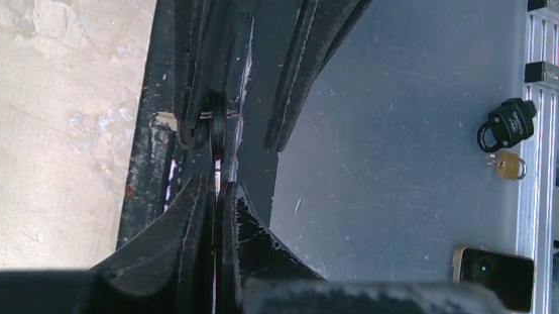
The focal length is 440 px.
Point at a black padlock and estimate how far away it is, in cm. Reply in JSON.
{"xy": [510, 118], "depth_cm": 58.6}
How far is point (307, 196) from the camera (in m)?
0.47
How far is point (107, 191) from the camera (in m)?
0.39
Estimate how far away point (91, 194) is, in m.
0.38
